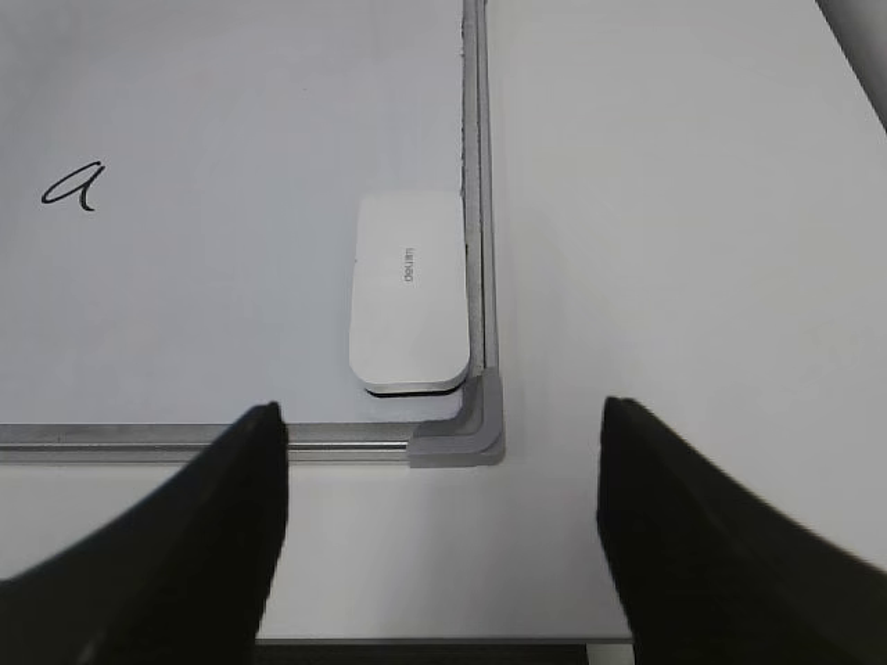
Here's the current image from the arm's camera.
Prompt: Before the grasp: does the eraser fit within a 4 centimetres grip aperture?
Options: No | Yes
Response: No

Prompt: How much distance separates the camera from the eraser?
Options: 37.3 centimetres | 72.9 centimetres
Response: 37.3 centimetres

